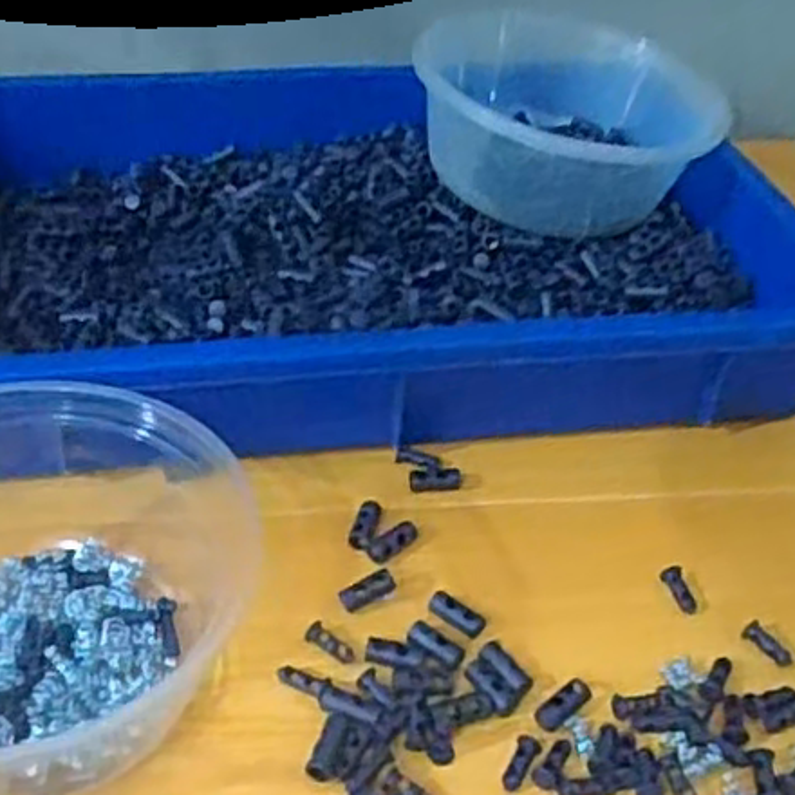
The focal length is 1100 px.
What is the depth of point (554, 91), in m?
0.507
